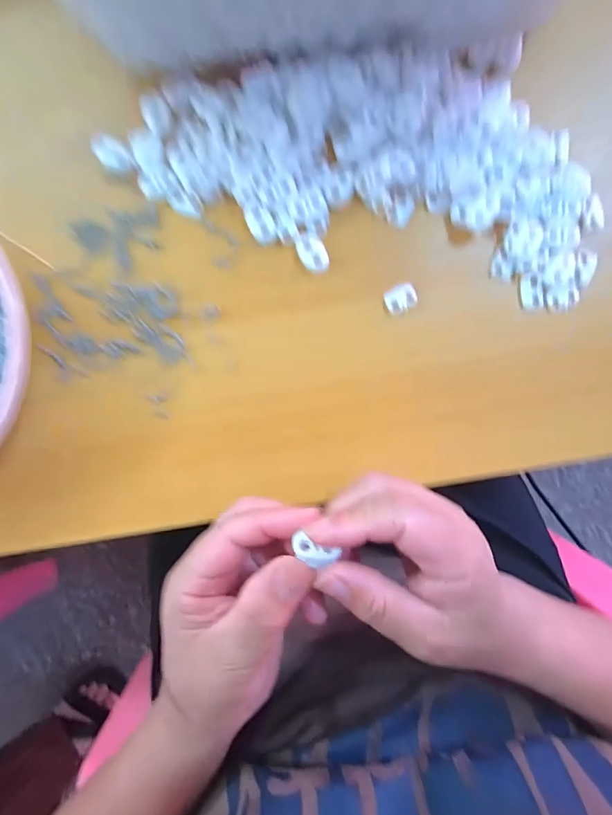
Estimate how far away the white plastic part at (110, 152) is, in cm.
23.6
